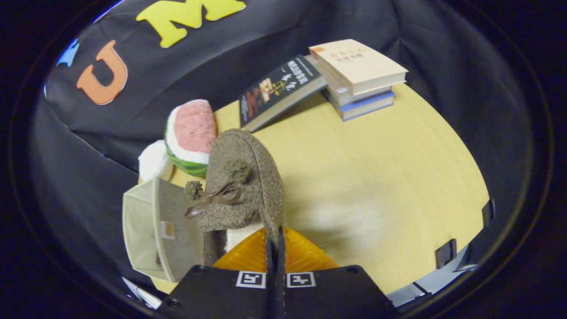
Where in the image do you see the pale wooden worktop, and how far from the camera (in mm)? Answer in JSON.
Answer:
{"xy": [387, 172], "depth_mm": 295}

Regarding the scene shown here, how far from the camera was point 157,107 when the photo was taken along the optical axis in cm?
56.5

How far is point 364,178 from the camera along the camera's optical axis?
0.308 meters

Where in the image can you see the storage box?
(150, 230)

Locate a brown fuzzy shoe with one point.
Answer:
[241,176]

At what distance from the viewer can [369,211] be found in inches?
10.70

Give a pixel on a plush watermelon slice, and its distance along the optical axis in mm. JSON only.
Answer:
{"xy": [192, 135], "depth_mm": 393}

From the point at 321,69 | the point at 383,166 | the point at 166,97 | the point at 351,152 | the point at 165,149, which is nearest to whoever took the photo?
the point at 383,166

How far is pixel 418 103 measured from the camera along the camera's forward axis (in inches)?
13.07

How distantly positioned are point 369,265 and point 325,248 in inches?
3.89

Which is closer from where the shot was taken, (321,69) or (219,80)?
(321,69)

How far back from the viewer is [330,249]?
10.30 inches

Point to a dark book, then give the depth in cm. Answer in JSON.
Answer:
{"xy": [278, 91], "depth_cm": 40.6}

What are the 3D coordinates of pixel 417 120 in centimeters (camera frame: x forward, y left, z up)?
(31.5, -34.5, 11.1)

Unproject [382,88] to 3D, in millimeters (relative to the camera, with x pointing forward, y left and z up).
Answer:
(305, -229, 184)

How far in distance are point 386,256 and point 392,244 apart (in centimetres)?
2.7

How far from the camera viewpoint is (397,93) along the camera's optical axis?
373 millimetres

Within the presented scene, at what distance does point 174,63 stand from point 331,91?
1.962ft

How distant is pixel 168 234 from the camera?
232 millimetres

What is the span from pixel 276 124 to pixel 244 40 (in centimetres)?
40.8

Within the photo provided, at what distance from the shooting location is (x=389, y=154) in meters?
0.311

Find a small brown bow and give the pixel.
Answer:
[215,198]

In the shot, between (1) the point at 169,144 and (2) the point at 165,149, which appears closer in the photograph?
(1) the point at 169,144
